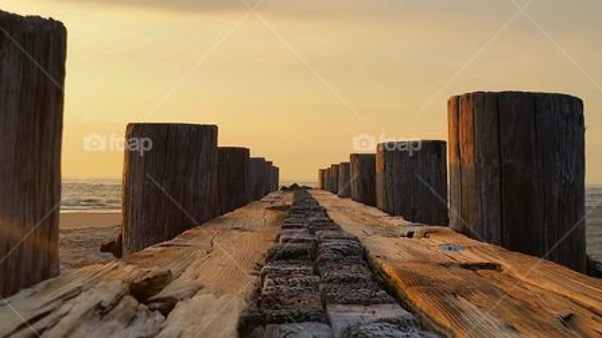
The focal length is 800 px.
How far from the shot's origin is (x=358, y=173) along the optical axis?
622 inches

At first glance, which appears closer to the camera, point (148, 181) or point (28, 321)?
point (28, 321)

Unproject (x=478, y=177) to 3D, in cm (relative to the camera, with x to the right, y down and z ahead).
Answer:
(127, 6, 566)

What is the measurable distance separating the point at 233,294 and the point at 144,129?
458 cm

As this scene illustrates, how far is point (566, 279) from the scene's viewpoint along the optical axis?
3.95 m

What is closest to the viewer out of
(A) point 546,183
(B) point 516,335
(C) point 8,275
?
(B) point 516,335

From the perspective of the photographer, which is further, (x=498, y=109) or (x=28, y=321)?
(x=498, y=109)

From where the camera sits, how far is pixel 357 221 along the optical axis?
8.23 m

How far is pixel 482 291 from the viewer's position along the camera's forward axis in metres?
3.47

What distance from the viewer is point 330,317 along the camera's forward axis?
8.79ft

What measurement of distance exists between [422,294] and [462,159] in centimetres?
265

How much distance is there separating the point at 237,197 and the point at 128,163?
19.9 ft

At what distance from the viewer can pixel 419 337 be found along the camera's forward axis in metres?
2.39

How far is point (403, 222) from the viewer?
781 cm

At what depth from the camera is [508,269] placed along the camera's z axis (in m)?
4.27

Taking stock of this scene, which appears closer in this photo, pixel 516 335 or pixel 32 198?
pixel 516 335

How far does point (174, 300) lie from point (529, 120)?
9.98 feet

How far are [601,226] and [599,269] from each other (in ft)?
68.6

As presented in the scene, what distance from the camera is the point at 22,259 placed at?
3144mm

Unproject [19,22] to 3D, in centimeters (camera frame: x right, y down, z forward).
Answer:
(-102, -54, 299)

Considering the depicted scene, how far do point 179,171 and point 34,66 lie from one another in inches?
190

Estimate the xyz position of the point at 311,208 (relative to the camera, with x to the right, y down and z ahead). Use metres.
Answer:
(0.15, 0.50, 10.53)

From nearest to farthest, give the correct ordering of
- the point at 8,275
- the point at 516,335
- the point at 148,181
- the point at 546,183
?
1. the point at 516,335
2. the point at 8,275
3. the point at 546,183
4. the point at 148,181
